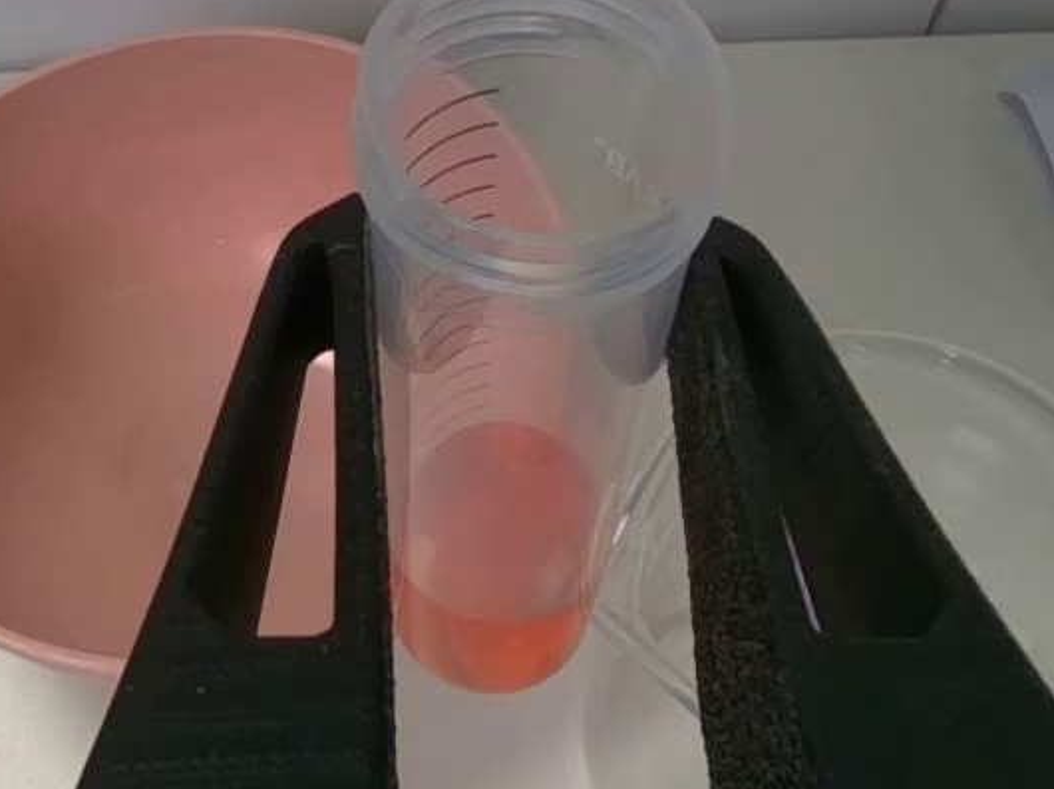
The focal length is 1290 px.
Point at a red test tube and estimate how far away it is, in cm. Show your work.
Pixel: (522, 376)
Edges: (376, 309), (668, 334)
Size in pixels = sqrt((668 - 376)^2 + (334 - 309)^2) = 293 px
Physical size: about 2.7 cm
Depth = focal length * physical size / size in pixels = 1290 * 2.7 / 293 = 11.9 cm
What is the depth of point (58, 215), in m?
0.303
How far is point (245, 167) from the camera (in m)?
0.311
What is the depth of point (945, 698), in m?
0.073
